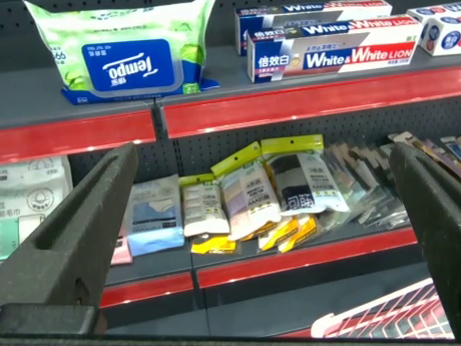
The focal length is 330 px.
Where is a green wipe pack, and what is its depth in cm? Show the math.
Position in the image: (129, 53)
Opposite edges: (51, 52), (203, 46)
Apparent size = √((203 − 51)² + (52 − 46)²) = 152 px
Physical size ≈ 16.8 cm
Distance from the camera = focal length × physical size / apparent size = 330 × 16.8 / 152 = 36.5 cm
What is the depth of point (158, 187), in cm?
79.6
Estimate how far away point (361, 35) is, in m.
0.416
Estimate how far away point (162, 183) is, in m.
0.807
